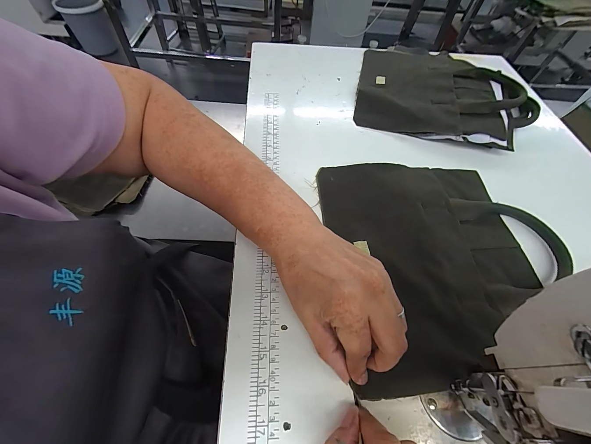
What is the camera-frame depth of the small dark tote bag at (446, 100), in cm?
43.6
